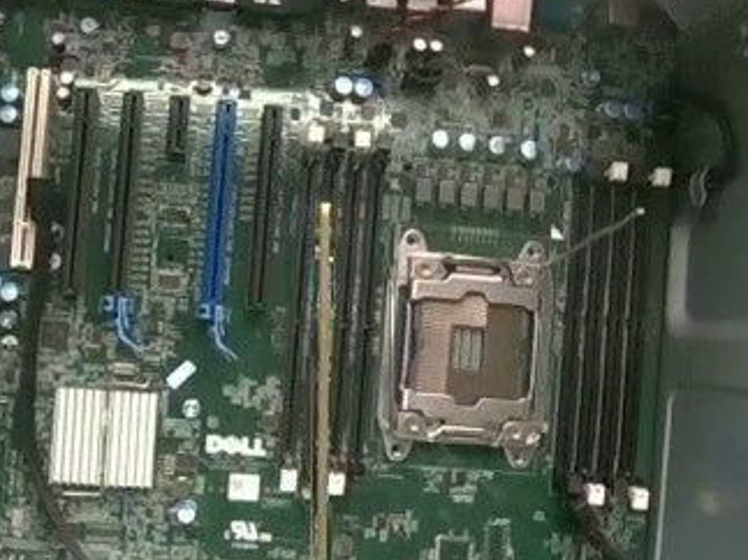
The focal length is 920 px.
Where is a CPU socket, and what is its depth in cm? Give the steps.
Pixel: (466, 325)
Edges: (460, 443), (474, 259)
Apparent size = sqrt((474 - 460)**2 + (443 - 259)**2) = 185 px
Physical size ~ 8.3 cm
Distance = focal length * physical size / apparent size = 920 * 8.3 / 185 = 41.3 cm
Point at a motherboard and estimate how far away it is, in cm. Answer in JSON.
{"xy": [487, 172], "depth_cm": 41.4}
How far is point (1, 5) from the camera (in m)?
0.401
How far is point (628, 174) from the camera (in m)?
0.401
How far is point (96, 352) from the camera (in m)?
0.400
